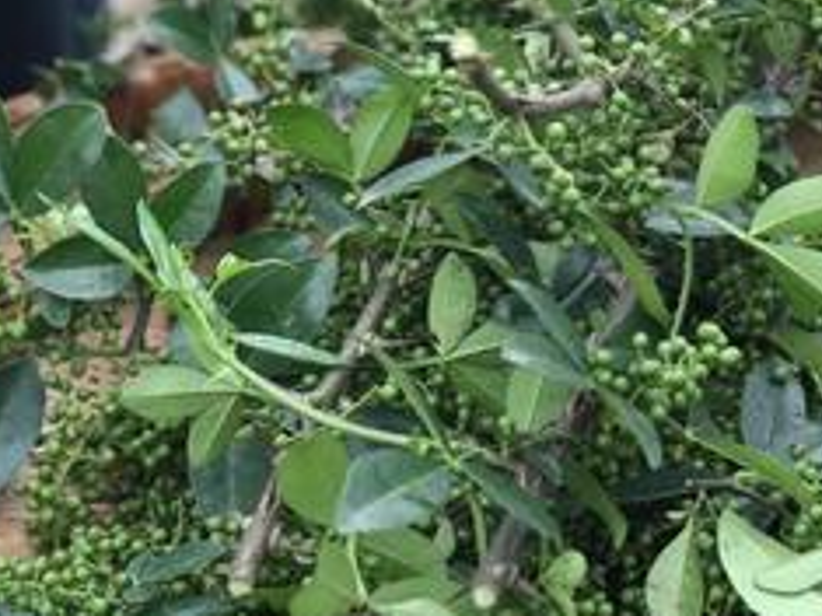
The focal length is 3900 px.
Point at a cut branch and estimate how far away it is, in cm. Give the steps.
Location: (320, 397)
Edges: (232, 593), (400, 260)
Size in pixels = √((400 − 232)² + (593 − 260)²) = 373 px
True size ≈ 13.2 cm
Depth = focal length × true size / size in pixels = 3900 × 13.2 / 373 = 138.0 cm
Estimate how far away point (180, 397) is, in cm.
137.6
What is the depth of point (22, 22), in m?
2.018
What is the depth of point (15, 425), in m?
1.469
